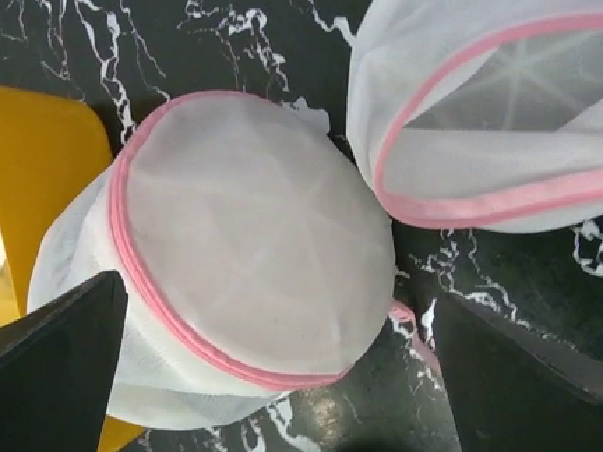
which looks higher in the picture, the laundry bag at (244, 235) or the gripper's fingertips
The laundry bag at (244, 235)
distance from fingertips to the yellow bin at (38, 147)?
About 29.6 cm
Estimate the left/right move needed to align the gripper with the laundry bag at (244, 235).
1.4 cm to the left
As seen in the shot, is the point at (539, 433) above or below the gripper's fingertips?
Below
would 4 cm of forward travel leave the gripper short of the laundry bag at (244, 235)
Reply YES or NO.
YES
